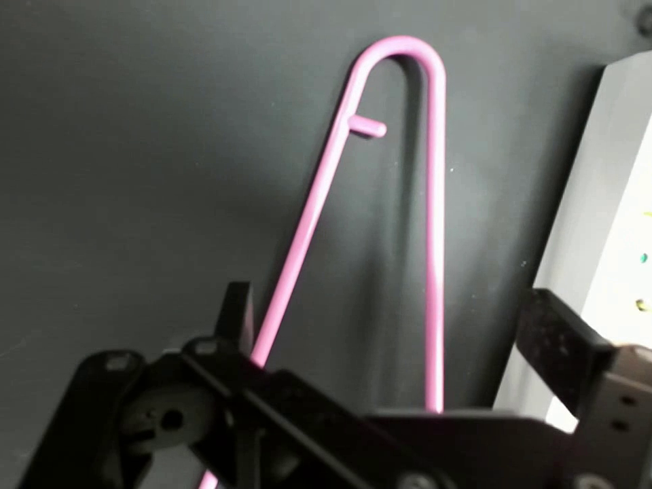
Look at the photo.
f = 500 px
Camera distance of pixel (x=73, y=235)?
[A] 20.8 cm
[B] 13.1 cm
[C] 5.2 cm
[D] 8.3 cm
A
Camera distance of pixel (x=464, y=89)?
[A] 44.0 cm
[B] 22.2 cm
B
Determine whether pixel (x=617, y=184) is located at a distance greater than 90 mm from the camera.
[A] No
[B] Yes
B
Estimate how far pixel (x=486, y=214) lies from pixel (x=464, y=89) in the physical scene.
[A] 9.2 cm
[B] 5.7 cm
B
